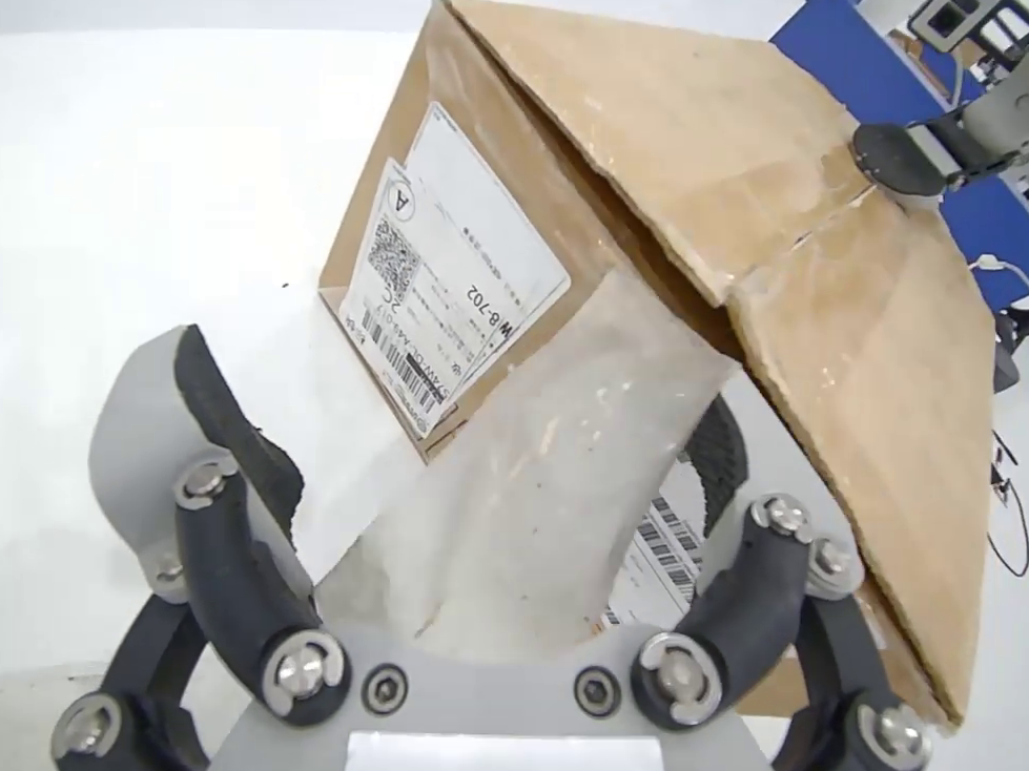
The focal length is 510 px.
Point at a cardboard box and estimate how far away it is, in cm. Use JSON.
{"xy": [579, 146], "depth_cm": 13.4}
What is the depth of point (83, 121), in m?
0.246
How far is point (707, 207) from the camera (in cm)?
15.0
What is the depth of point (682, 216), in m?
0.138
